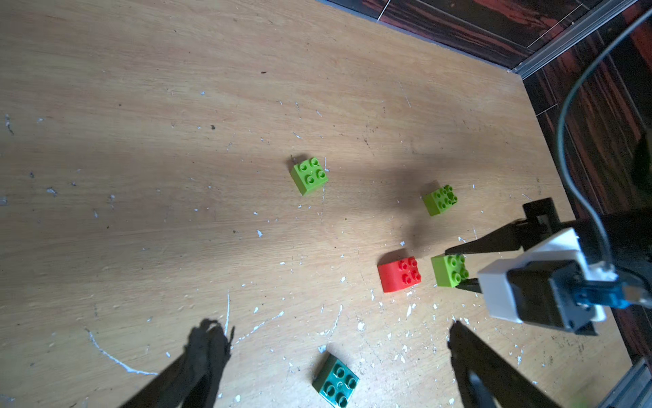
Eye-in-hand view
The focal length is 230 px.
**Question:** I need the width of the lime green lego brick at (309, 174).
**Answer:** In reality, the lime green lego brick at (309, 174) is 3.6 cm wide.

